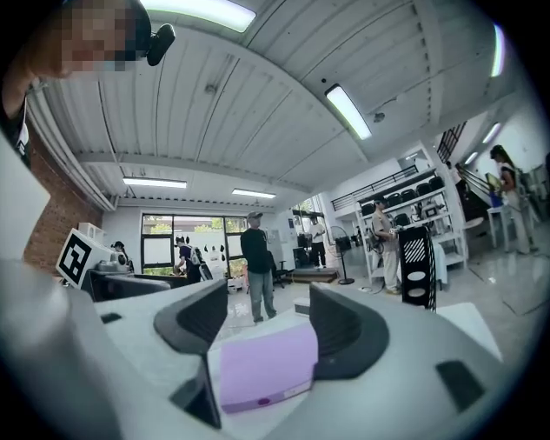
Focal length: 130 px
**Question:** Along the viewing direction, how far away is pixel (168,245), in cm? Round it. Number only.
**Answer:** 308

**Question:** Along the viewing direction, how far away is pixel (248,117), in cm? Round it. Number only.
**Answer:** 151

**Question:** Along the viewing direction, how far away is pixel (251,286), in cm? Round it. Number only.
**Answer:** 172

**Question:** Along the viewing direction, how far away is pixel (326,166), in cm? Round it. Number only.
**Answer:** 303

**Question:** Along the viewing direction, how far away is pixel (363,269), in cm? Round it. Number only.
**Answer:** 334

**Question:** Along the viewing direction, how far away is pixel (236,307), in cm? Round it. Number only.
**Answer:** 246

